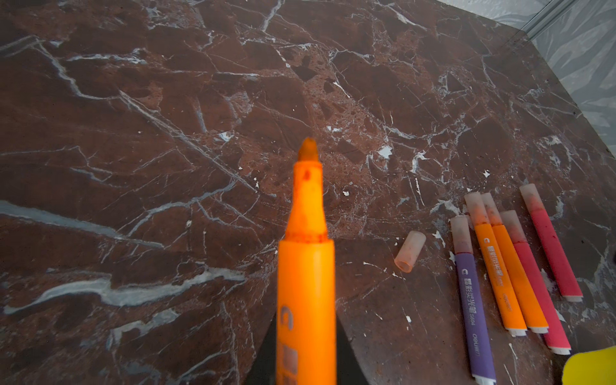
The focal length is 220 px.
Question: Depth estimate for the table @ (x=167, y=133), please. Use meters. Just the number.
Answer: 0.183

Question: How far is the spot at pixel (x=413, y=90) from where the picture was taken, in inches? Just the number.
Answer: 12.3

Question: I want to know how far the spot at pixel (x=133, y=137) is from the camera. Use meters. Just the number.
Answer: 0.173

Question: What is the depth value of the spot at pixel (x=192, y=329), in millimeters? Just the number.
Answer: 139

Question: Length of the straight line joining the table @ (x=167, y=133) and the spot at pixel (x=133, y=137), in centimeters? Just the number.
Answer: 2.4

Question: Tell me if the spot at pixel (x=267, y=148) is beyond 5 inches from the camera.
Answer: yep

